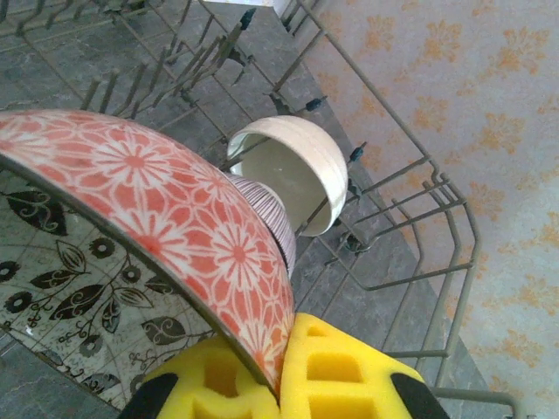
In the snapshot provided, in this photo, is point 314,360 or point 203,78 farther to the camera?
point 203,78

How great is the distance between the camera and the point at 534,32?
0.375 meters

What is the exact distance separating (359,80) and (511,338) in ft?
1.479

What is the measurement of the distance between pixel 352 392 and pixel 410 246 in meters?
0.515

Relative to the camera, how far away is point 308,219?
0.317 m

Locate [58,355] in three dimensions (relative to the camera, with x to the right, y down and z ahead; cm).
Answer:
(-8.4, 5.6, 12.7)

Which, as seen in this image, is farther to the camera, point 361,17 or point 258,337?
point 361,17

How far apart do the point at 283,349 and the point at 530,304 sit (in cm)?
52.5

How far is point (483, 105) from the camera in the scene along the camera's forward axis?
1.416ft

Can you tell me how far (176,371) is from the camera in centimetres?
6.4

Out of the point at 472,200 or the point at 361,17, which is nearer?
the point at 472,200

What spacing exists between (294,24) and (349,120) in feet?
0.611

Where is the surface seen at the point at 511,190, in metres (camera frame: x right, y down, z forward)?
(0.295, -0.021, 0.437)

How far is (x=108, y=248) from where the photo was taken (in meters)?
0.135

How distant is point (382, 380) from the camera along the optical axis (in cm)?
6.1

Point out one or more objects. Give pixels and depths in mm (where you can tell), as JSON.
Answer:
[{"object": "red-and-white flower-patterned ceramic bowl", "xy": [175, 201], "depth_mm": 63}, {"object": "cream bowl", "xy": [293, 170]}, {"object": "dark-striped bowl", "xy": [263, 204]}]

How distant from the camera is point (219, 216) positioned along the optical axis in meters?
0.069

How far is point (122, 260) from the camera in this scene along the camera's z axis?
138mm
